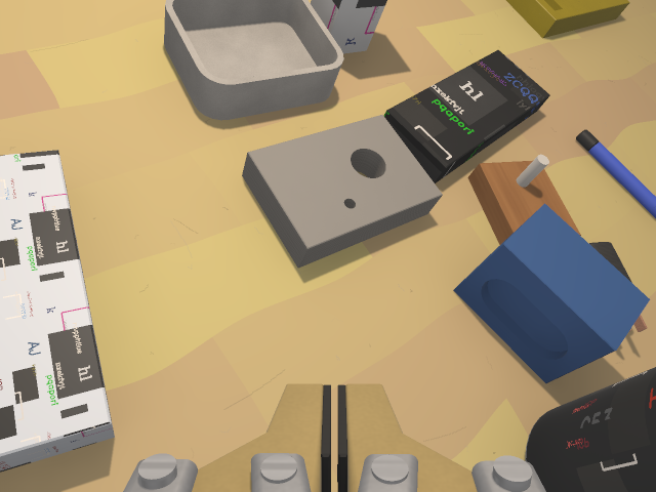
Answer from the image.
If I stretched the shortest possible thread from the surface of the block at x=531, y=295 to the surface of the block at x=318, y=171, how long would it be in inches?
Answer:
1.8
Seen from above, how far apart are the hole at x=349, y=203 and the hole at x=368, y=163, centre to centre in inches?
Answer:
1.4
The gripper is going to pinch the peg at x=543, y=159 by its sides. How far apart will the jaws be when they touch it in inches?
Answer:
0.3
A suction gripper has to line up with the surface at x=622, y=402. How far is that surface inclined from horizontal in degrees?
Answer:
90
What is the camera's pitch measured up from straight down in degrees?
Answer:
35
